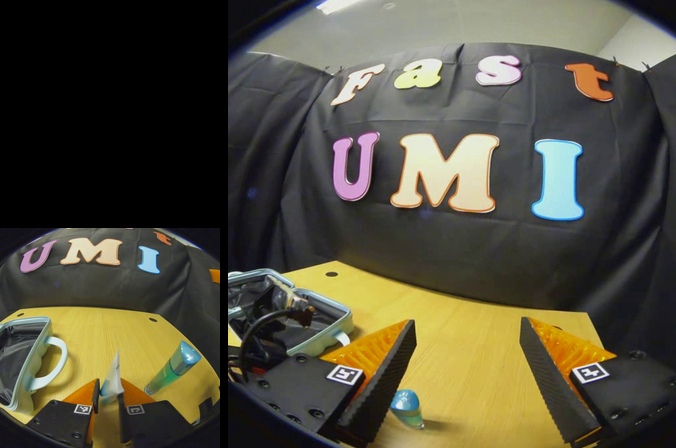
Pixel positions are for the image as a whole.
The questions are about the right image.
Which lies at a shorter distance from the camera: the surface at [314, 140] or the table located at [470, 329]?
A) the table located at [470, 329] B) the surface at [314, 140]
A

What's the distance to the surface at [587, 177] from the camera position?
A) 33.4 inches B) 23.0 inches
B

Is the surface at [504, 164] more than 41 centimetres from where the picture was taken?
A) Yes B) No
A

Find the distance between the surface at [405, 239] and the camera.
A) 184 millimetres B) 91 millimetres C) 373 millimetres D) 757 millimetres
D

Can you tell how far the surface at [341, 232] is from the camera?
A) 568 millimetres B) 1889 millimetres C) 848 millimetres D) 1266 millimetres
C

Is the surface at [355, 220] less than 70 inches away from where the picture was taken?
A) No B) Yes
B

